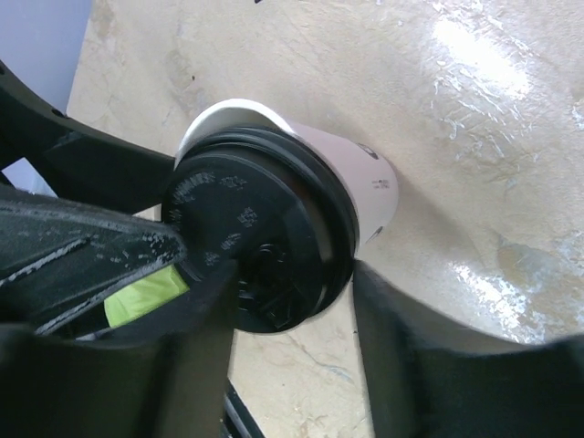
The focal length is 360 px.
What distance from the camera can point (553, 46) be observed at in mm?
168

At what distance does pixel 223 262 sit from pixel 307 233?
39 millimetres

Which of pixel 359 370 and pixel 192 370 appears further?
pixel 359 370

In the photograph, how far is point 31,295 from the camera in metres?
0.13

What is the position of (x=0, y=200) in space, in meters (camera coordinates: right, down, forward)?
(-0.098, -0.008, 0.116)

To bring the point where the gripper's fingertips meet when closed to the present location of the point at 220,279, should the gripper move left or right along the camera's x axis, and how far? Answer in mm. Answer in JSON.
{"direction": "left", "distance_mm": 24}

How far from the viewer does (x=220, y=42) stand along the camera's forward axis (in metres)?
0.30

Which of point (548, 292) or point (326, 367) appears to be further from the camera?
point (326, 367)

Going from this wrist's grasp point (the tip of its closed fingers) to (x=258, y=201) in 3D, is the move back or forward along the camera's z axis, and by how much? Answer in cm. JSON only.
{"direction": "back", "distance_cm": 2.5}

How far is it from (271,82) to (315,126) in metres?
0.05

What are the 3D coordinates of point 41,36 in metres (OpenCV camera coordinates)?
(-0.313, -0.229, 0.430)

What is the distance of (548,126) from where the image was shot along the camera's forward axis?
17.2cm

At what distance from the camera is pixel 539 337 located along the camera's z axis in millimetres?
185

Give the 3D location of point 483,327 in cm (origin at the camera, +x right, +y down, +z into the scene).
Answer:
(10.4, 5.8, 20.2)

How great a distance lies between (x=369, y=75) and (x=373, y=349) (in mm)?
180

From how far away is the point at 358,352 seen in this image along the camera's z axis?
25.4 centimetres

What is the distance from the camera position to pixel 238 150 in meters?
0.13

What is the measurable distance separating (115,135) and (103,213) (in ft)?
1.11

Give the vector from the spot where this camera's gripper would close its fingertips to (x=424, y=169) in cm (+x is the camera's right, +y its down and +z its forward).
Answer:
(7.5, -5.0, 6.1)

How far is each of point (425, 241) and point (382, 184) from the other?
0.05m

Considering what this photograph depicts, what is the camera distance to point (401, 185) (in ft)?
0.72

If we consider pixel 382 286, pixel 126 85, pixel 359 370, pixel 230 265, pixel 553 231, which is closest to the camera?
pixel 382 286

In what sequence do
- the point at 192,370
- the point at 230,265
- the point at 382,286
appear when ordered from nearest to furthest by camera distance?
the point at 192,370
the point at 382,286
the point at 230,265

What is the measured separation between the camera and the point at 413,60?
0.21m

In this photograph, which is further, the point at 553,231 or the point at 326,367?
the point at 326,367

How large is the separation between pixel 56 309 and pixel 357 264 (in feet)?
0.38

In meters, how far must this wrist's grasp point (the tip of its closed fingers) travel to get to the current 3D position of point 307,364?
0.16
